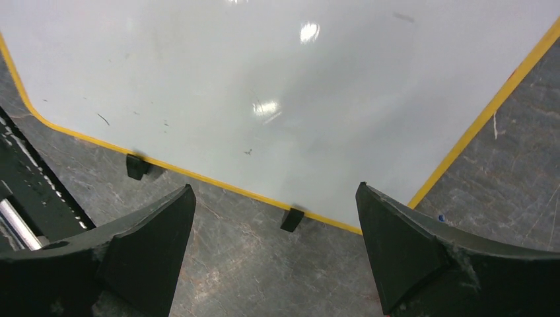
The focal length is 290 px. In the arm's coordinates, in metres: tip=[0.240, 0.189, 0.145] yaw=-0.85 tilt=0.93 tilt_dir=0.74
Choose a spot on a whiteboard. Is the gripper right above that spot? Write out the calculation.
Whiteboard: at (296, 98)
Going straight down, the gripper lands at: (279, 184)
Gap right in the image ≈ 0.012 m
Gap up in the image ≈ 0.060 m
Image right, in the arm's axes = (cos(yaw), sin(yaw)) = (cos(-0.85), sin(-0.85)) = (0.660, -0.751)
Image up, in the arm's axes = (-sin(yaw), cos(yaw)) = (0.751, 0.660)
Move = gap right · image right + gap up · image up = 0.012 · (0.660, -0.751) + 0.060 · (0.751, 0.660) = (0.053, 0.031) m
Target = tip + move = (0.240, 0.189) + (0.053, 0.031) = (0.293, 0.220) m
Distance to move = √(0.053² + 0.031²) = 0.061 m
Lined up (within 0.02 m)? 0.061 ≥ 0.02, so no
